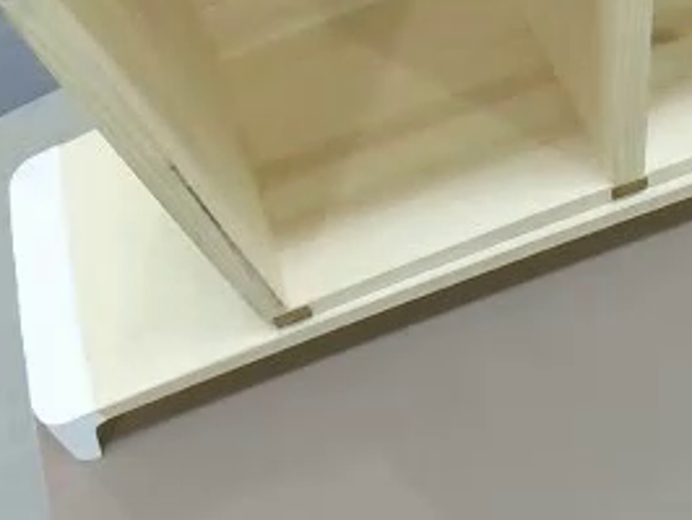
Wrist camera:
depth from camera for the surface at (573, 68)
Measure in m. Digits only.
0.471
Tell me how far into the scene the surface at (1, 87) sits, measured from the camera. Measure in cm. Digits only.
193.7
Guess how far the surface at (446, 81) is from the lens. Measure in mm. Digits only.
538
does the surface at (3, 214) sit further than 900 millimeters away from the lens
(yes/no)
yes
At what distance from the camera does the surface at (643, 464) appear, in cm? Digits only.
47.9
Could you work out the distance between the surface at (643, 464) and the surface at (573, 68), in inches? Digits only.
8.4
